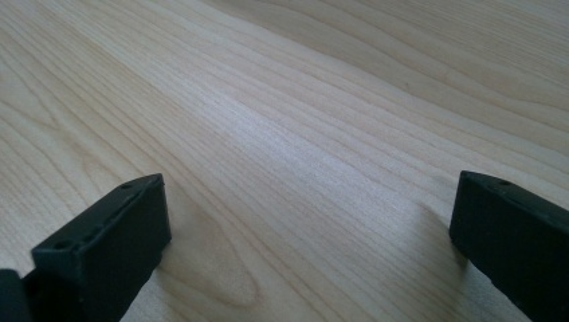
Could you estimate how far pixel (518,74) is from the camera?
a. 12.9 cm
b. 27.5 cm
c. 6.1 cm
a
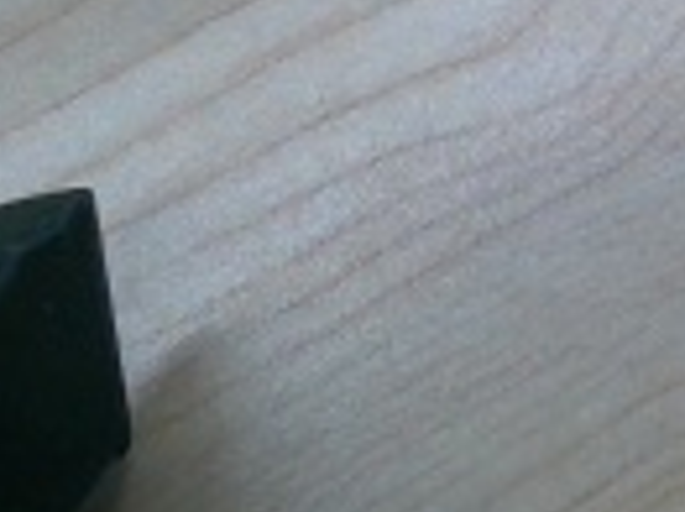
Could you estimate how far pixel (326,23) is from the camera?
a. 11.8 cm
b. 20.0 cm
a
